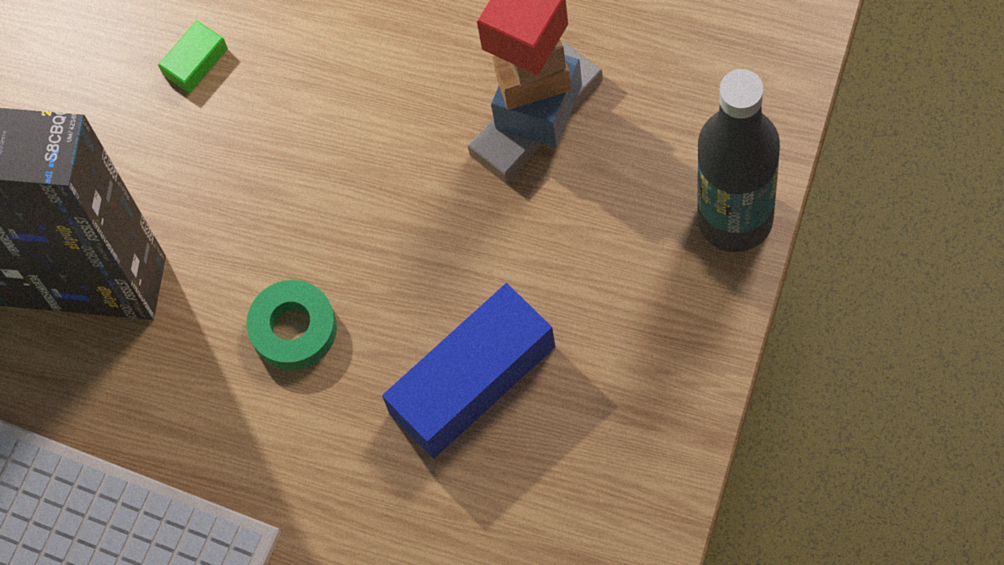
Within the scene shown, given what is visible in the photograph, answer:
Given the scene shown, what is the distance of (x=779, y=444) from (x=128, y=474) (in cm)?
100.2

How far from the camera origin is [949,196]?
2.649m

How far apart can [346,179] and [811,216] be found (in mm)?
943

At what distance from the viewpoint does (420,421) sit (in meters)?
1.717

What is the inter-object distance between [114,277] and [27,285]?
0.087 metres

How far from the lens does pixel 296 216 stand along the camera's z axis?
1.836 metres

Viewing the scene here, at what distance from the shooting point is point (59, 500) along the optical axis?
1.748 metres

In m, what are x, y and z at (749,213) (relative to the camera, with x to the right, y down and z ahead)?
(0.186, -0.052, 1.725)

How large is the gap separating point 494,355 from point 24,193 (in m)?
0.374

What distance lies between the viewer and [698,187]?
5.716ft

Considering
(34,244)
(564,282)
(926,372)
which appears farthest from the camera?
(926,372)

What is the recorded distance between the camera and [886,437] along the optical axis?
2.552m

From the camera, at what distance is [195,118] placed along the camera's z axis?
1.874m

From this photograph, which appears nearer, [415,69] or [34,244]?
[34,244]

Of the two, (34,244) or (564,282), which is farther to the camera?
(564,282)

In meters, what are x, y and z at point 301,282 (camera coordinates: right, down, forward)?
(-0.157, 0.000, 1.794)

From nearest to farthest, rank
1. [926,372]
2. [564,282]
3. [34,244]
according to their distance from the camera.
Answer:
[34,244] < [564,282] < [926,372]

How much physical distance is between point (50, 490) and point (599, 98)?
53.3cm

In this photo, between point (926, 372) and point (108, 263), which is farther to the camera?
point (926, 372)

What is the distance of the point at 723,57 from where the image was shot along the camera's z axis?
6.094ft

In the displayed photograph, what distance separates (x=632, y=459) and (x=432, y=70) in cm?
36.9

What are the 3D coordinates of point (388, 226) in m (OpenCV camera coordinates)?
(-0.090, -0.044, 1.827)

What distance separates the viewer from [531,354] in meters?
1.748
